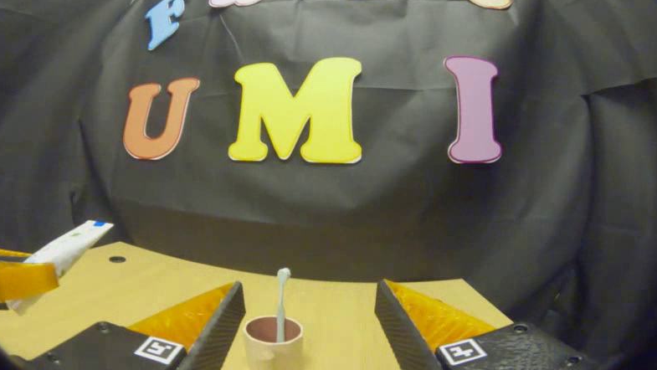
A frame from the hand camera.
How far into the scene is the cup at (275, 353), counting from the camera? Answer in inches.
About 11 inches.
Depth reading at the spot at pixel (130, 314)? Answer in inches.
About 14 inches.
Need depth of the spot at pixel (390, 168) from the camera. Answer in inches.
About 24 inches.
